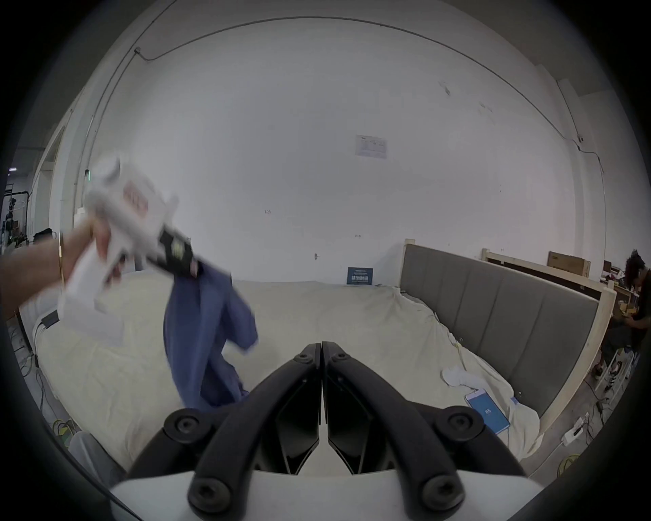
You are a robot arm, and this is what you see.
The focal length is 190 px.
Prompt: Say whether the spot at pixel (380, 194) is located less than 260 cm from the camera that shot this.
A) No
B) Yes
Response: B

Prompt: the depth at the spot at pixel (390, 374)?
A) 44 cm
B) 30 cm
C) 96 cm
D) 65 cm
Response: A

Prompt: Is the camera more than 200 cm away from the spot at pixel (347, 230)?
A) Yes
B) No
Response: B

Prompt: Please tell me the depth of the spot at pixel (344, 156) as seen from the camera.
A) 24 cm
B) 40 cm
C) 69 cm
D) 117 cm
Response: D

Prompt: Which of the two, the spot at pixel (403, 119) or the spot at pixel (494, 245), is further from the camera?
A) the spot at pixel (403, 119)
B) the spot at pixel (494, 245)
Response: B

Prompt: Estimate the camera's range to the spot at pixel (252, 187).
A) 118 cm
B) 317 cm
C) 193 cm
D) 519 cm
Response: A

